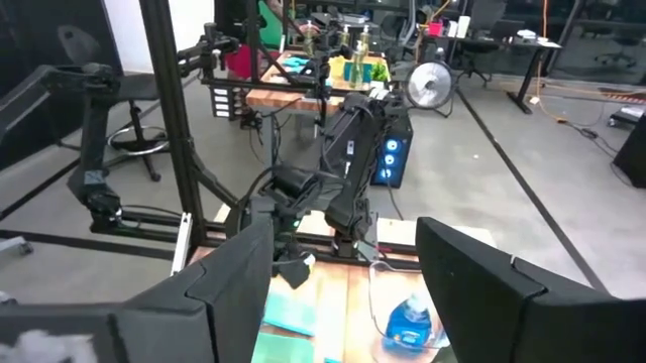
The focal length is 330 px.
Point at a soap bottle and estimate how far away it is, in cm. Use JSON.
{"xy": [409, 332], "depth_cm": 55.5}
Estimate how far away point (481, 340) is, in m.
0.072
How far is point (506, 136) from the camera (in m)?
3.474
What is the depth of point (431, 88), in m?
3.363
